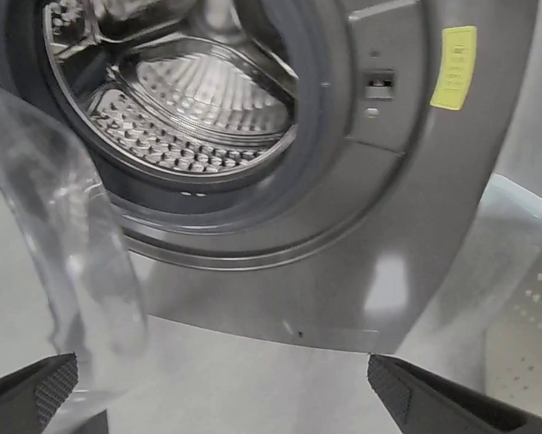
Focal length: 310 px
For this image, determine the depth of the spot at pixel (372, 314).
Approx. 16.1 in.

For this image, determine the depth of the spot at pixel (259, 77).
Approx. 19.9 in.

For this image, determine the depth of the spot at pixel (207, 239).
Approx. 14.0 in.

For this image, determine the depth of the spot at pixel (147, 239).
Approx. 14.9 in.

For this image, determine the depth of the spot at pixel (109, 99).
Approx. 20.0 in.

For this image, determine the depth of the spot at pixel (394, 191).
Approx. 10.1 in.

